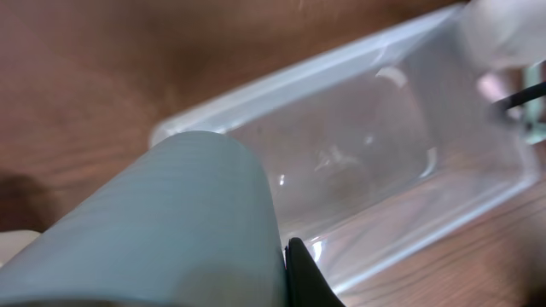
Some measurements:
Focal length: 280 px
The range from the camera to the point at (9, 130) is 0.279 meters.
The point at (479, 205) sits 0.365 meters from the camera.
The range from the camera to the point at (73, 22) is 0.291 meters.
Measured from the camera, the farther of the point at (46, 105) and the point at (486, 286) is the point at (486, 286).
Going straight from the point at (73, 22) to the point at (289, 195) covers 0.300 meters.
The direct distance between the point at (479, 205) and the point at (479, 109) works out to 0.129 meters.
The depth at the point at (479, 109) is 0.370 meters.
The point at (289, 195) lies at roughly 0.324 meters from the camera.
